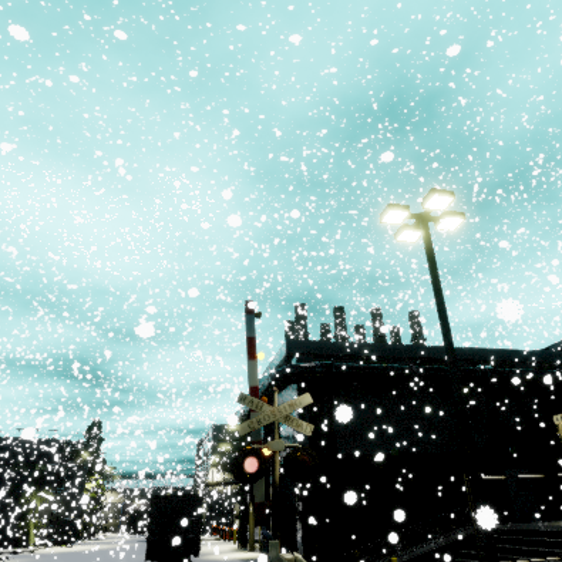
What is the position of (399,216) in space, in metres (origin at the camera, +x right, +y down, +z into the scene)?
(3.42, -1.86, 12.75)

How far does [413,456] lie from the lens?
980 inches

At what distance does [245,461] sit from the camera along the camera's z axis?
10592 mm

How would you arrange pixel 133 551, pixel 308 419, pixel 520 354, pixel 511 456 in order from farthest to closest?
pixel 133 551 > pixel 520 354 > pixel 511 456 > pixel 308 419

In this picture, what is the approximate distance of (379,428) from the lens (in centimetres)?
2515

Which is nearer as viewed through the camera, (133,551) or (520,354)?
(520,354)

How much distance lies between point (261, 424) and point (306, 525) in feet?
44.5

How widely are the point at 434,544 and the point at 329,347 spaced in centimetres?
1013

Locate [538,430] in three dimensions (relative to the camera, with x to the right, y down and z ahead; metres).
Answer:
(14.99, 8.56, 26.18)

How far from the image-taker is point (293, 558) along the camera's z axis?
9.97m

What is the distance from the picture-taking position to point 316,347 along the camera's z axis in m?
25.3

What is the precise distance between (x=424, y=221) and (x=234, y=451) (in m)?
68.8

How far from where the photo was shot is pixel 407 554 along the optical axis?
66.8ft

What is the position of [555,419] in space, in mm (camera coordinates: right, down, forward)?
(6270, 3102, 10238)

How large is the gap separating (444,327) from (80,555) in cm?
4693

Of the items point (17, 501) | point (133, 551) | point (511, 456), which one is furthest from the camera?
point (17, 501)

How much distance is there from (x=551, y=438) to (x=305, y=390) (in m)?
14.1

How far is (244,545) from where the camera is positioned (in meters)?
38.9

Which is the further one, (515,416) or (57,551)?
(57,551)

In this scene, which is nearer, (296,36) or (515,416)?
(296,36)

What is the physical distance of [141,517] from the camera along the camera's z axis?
2564 inches

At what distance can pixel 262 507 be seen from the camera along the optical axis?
413 inches

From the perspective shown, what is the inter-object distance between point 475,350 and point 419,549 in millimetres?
11755
